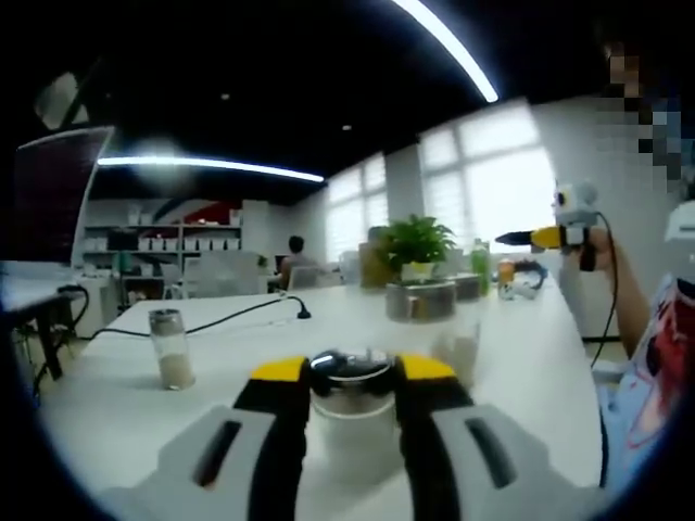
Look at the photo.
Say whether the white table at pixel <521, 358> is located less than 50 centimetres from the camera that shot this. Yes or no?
Yes

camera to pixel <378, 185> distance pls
About 356.8 centimetres

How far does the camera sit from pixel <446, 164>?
About 260.4 centimetres

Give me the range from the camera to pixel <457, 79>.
About 186.2 centimetres

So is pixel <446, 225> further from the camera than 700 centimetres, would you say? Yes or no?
No

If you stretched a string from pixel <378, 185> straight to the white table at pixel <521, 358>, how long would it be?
About 360.3 centimetres

